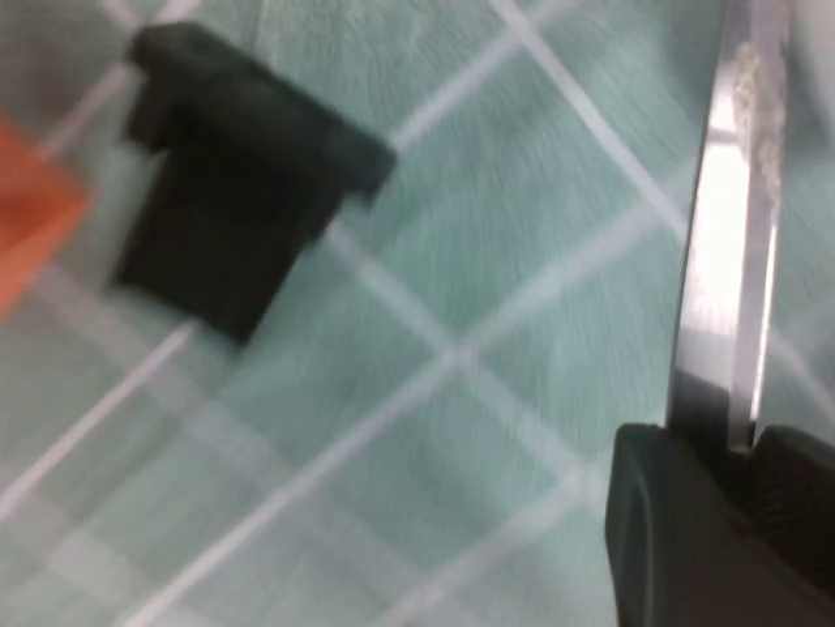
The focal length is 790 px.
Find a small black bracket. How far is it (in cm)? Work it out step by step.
Position in the image: (262, 166)
Endpoints: (143, 290), (280, 79)
Size in pixels = √((280 − 143)² + (290 − 79)²) = 252 px
Actual size ≈ 4.9 cm
Distance = focal length × actual size ÷ size in pixels = 790 × 4.9 ÷ 252 = 15.4 cm
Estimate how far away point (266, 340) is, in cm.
16.4
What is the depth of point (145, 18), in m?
0.141
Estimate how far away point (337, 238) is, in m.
0.155
